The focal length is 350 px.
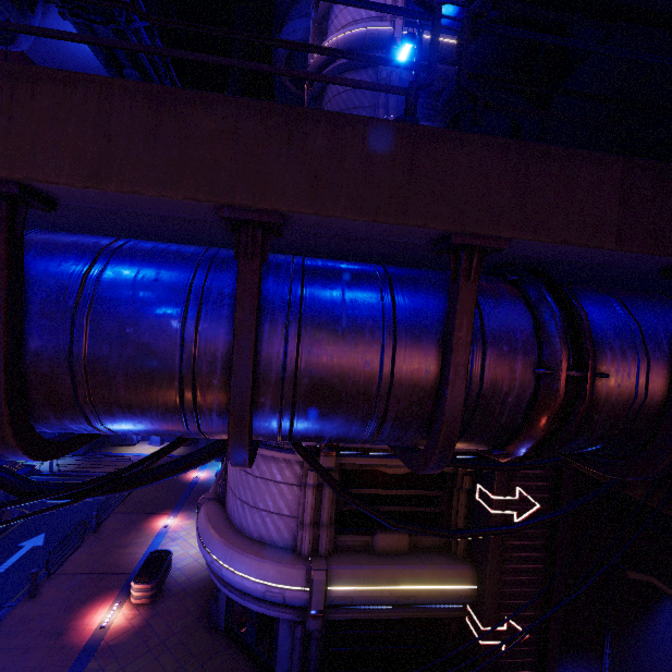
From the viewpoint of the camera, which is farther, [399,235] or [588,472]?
[588,472]

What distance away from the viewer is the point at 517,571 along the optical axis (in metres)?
10.5

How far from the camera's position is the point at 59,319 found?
2310 mm

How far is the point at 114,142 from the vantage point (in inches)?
79.9

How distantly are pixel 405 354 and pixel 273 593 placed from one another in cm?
1043

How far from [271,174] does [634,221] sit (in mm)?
2526

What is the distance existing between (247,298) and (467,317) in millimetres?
1533

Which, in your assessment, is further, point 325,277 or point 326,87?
point 326,87

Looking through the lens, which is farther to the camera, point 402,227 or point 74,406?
point 74,406

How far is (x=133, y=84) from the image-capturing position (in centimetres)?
203

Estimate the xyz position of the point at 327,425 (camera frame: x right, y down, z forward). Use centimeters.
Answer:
(-7, 71, 277)

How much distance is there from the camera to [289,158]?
2161 mm

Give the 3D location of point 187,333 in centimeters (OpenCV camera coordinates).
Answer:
(-103, -2, 242)

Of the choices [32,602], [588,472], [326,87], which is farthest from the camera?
[326,87]

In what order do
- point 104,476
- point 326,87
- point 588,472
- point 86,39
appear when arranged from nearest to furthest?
1. point 86,39
2. point 104,476
3. point 588,472
4. point 326,87

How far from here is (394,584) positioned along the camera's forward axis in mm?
10222

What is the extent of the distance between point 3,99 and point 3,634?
18453 mm

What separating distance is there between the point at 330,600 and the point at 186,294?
10912 millimetres

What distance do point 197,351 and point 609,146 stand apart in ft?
30.7

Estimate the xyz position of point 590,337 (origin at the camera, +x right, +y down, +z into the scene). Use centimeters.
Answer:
(200, 1, 276)

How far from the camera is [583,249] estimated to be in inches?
98.3

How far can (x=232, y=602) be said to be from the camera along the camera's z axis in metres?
12.8

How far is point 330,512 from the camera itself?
10.7 m
